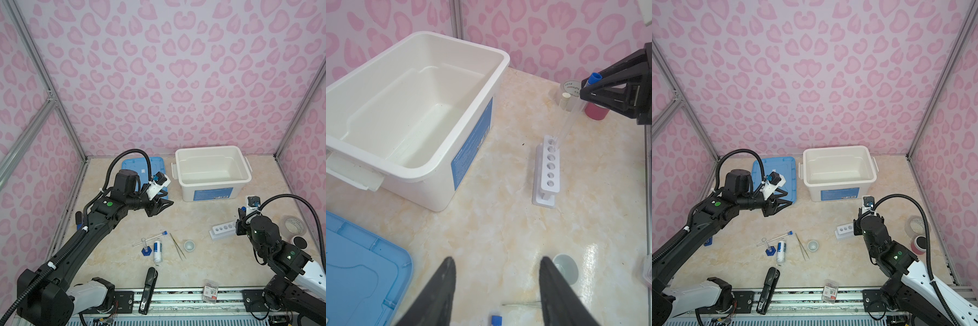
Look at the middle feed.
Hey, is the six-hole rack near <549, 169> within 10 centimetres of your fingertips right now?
no
